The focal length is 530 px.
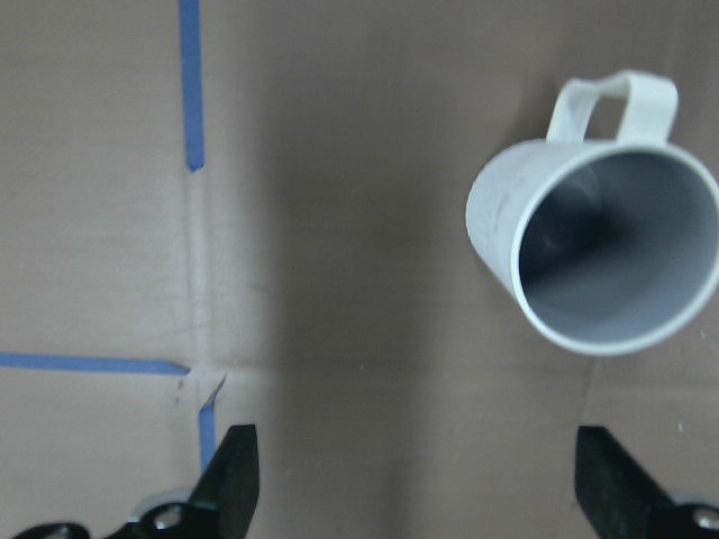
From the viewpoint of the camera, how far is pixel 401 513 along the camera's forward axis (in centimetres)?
36.4

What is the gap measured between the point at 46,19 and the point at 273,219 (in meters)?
0.15

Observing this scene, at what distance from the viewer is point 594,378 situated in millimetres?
334

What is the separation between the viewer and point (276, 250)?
0.30 metres

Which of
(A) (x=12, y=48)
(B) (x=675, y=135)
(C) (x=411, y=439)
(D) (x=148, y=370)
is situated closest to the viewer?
(A) (x=12, y=48)

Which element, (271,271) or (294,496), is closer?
(271,271)

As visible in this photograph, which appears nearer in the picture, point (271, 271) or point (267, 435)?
point (271, 271)

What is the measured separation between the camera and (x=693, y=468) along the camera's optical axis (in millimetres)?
359

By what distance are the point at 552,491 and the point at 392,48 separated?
0.30 meters

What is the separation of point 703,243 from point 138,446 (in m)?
0.34

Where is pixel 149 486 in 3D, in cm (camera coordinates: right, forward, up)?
(-14.7, 35.2, -14.7)

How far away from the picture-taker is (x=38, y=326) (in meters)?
0.31

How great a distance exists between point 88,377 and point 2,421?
68 millimetres

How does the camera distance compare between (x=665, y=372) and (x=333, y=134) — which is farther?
(x=665, y=372)

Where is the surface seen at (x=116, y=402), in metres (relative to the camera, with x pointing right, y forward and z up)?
(-0.159, 0.331, -0.085)

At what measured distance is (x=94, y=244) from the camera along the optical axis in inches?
11.73

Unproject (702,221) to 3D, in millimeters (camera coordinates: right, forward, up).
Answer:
(138, 216, 19)

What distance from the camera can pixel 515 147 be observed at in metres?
0.28

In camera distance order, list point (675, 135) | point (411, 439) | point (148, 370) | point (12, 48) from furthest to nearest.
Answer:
point (411, 439)
point (148, 370)
point (675, 135)
point (12, 48)

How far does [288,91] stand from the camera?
0.901 feet

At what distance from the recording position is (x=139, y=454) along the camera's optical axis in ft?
1.13

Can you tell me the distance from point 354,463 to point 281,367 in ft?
0.28

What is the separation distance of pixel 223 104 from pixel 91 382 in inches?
7.49
